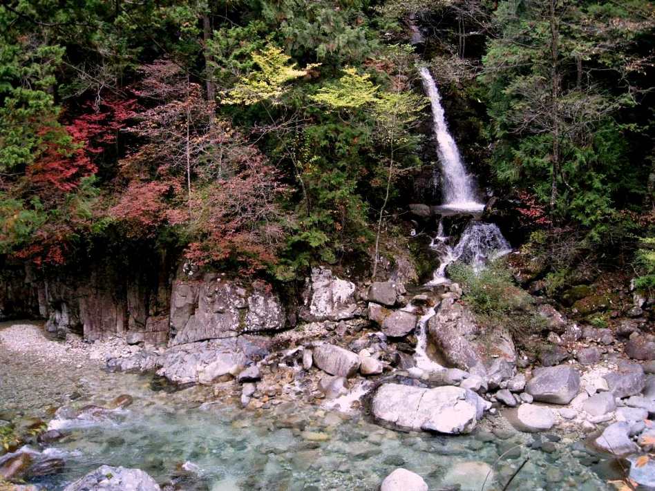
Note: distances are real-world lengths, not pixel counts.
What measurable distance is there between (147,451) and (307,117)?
28.1 feet

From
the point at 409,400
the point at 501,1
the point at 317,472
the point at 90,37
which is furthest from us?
the point at 501,1

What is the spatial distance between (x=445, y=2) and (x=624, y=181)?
8994 millimetres

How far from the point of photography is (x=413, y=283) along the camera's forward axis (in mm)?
12352

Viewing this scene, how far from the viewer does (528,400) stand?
8.22m

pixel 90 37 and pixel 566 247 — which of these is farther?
pixel 566 247

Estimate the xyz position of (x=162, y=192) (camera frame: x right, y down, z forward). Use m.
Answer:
(-4.13, -1.33, 11.05)

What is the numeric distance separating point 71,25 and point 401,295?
9.05 meters

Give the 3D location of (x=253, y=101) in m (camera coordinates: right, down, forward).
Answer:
(-1.73, -3.38, 10.40)

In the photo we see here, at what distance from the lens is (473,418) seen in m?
7.43

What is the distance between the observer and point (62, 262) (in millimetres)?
11758

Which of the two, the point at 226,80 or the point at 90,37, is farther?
the point at 226,80

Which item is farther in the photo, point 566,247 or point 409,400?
point 566,247

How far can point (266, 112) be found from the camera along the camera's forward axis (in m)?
12.1

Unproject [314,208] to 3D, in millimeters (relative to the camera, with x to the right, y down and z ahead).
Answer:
(-358, -973, 11758)

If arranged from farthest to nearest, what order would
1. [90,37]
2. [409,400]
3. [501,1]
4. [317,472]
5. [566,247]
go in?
[501,1], [566,247], [409,400], [317,472], [90,37]

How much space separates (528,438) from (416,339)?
342cm

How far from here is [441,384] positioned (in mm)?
8766

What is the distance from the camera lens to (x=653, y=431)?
275 inches

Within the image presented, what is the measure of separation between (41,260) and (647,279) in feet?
48.5

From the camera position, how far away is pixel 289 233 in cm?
1132

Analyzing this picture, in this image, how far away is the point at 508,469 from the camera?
257 inches

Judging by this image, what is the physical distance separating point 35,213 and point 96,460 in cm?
568
